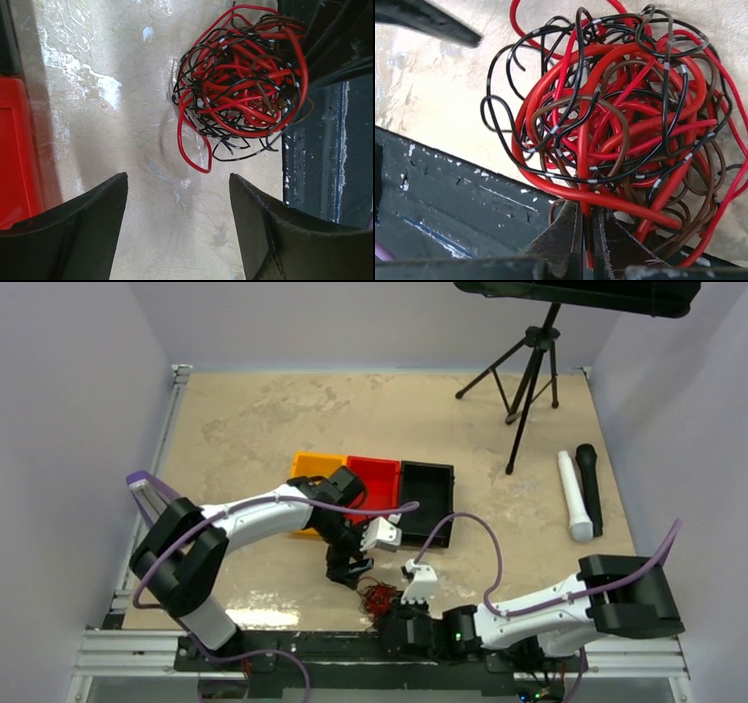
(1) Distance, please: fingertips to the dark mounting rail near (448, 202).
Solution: around 12.6 cm
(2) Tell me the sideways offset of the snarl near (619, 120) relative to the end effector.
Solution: right 1.0 cm
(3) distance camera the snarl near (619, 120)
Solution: around 10.5 cm
